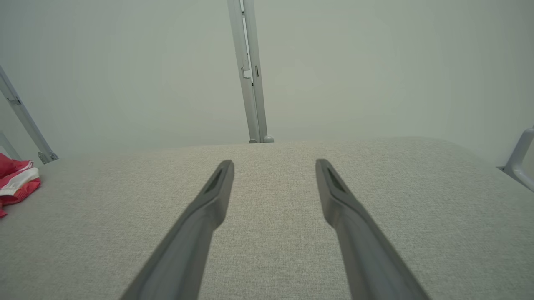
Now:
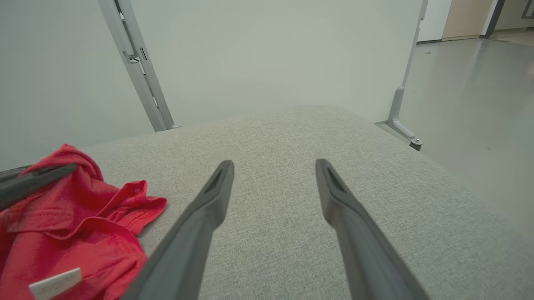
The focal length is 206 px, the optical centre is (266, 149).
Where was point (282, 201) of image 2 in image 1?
[410, 247]
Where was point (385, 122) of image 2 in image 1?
[502, 168]
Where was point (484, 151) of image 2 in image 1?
out of view
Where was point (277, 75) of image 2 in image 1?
[378, 100]
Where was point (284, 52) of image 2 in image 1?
[391, 77]
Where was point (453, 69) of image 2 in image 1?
out of view
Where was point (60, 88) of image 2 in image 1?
[187, 93]
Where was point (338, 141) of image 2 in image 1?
[469, 190]
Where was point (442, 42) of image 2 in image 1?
out of view
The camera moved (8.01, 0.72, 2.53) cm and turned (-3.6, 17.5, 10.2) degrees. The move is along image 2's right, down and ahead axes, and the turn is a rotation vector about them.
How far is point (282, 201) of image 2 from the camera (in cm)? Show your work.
In image 1: (410, 247)
Lens distortion: small
Without the rotation = (410, 247) rotated by (3.6, -17.5, -10.2) degrees = (340, 201)
Shift in x = 340 - 282 = 58 px
Pixels from centre = 340 - 266 = 74 px
Depth = (focal length * move right - pixels from centre * move ahead) / shift = (206 * 8.01 - 74 * 2.53) / 58 = (1650.06 - 187.22) / 58 = 1462.84 / 58 = 25.2 cm
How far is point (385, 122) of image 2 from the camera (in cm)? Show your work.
In image 1: (502, 168)
Lens distortion: too large to triangulate
Estimated depth: about 98.7 cm
